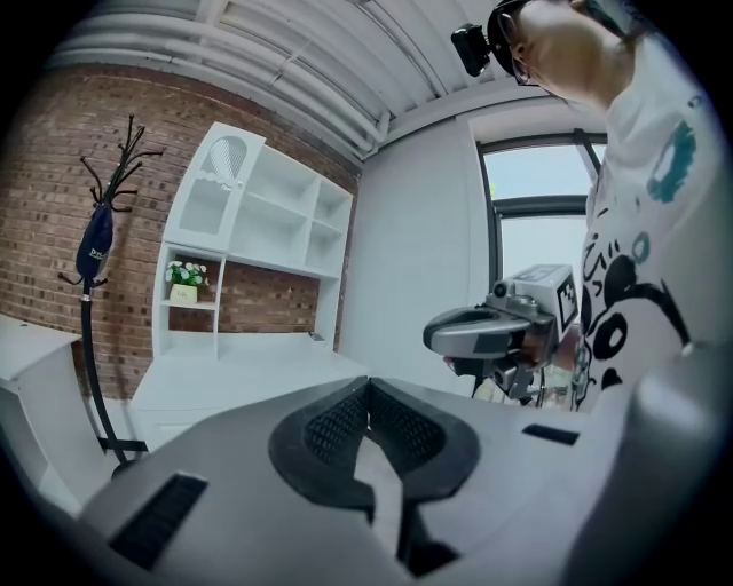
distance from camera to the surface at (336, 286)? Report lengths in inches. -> approx. 46.7in
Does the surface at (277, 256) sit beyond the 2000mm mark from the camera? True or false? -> false
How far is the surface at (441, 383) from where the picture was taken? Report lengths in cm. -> approx. 93.5cm
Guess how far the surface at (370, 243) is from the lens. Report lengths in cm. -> approx. 144.8cm
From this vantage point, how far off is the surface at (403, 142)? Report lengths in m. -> approx. 1.336m
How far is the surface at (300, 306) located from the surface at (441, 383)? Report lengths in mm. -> approx. 1121mm
